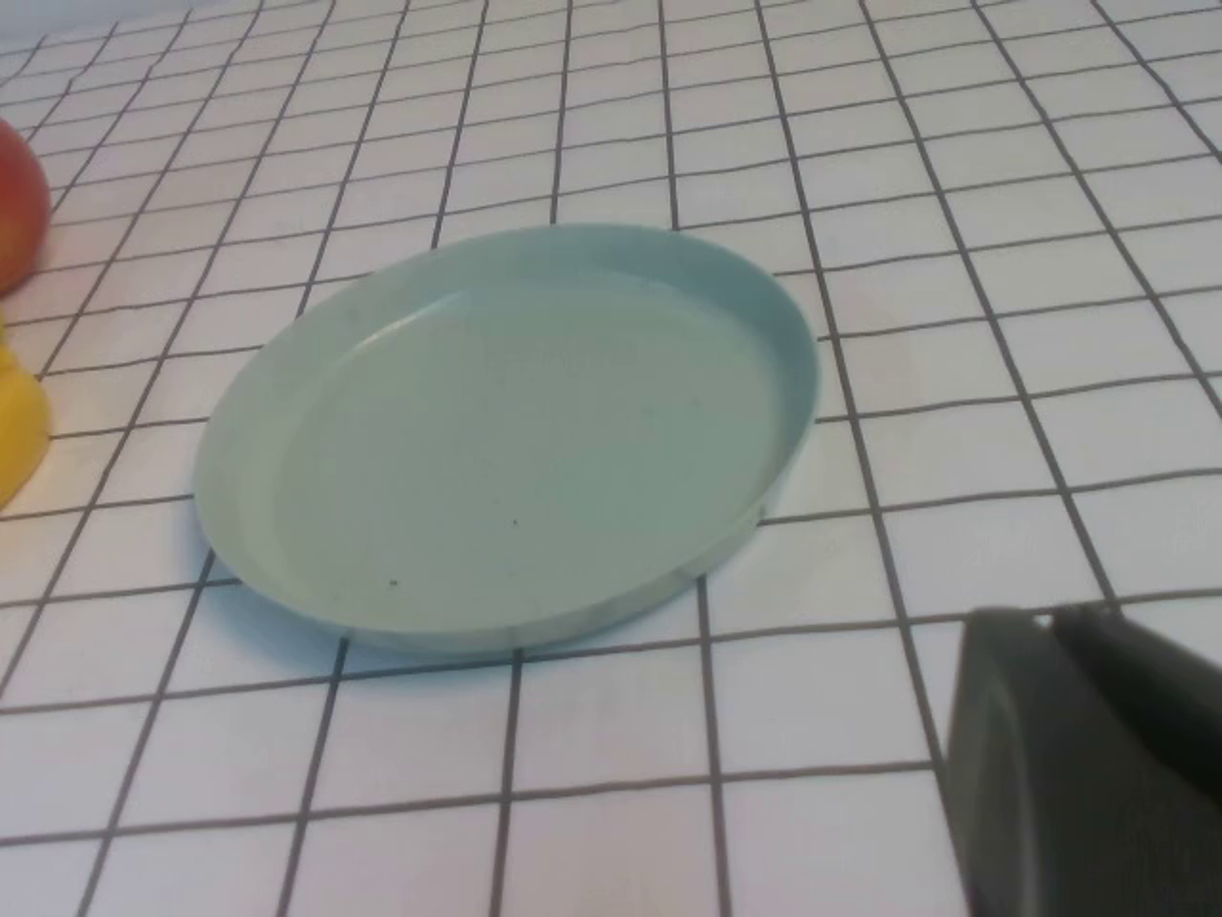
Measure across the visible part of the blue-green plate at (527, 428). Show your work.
Real span ≈ 19.5 cm
Edges: (197, 503), (817, 379)
Apparent span = √((817 − 197)² + (503 − 379)²) = 632 px
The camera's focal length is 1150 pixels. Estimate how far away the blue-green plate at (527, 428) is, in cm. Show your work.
Distance from the camera = focal length × real span ÷ apparent span = 1150 × 19.5 ÷ 632 = 35.5 cm
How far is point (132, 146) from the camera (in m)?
0.646
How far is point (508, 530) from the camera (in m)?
0.350
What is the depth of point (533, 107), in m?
0.601
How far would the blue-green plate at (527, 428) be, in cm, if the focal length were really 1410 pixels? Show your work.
Distance from the camera = focal length × real span ÷ apparent span = 1410 × 19.5 ÷ 632 = 43.5 cm
